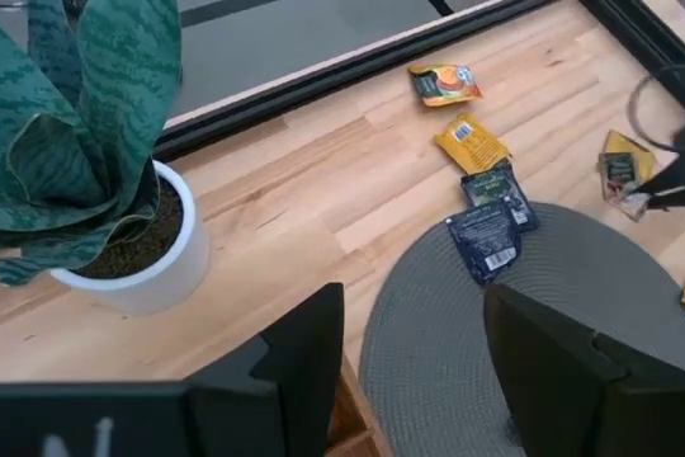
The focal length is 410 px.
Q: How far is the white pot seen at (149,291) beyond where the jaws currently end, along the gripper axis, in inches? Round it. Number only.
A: 6
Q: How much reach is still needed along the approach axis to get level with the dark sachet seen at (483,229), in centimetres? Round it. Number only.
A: 27
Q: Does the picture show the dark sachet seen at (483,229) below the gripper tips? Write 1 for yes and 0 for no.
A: 0
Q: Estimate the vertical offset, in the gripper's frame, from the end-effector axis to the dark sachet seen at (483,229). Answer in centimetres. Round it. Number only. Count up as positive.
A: -8
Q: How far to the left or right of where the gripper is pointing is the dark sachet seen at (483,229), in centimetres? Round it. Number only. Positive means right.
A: 9
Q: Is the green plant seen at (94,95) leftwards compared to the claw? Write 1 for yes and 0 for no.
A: 1
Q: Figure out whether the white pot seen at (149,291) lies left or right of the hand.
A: left
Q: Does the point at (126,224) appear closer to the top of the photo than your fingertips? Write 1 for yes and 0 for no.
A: 1
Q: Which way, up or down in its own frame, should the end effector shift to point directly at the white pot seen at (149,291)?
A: down
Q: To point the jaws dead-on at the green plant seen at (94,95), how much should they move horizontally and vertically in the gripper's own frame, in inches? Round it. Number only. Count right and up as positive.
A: -6, 2
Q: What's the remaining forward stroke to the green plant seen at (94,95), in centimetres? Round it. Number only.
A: 11
